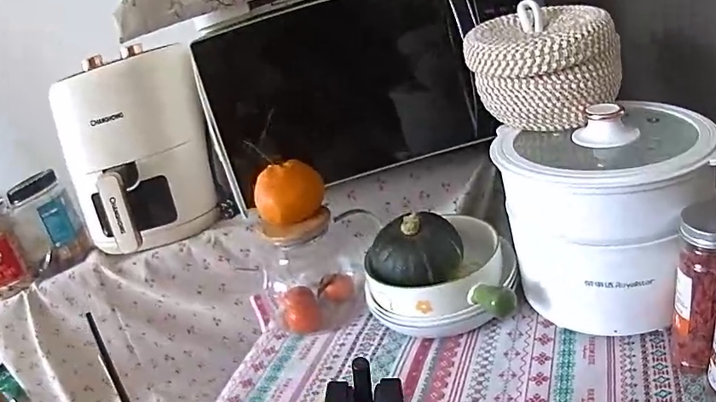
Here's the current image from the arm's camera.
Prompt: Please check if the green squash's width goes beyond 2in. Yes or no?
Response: Yes

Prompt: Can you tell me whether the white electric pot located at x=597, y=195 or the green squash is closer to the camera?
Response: white electric pot

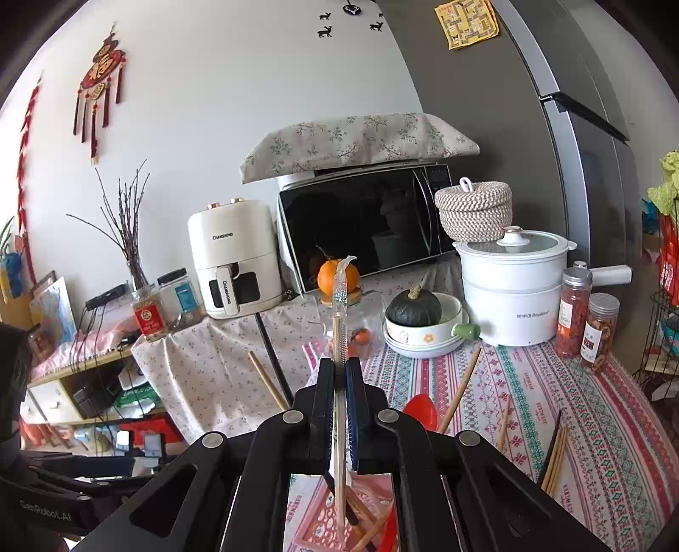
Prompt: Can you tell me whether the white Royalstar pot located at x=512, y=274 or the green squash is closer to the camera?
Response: white Royalstar pot

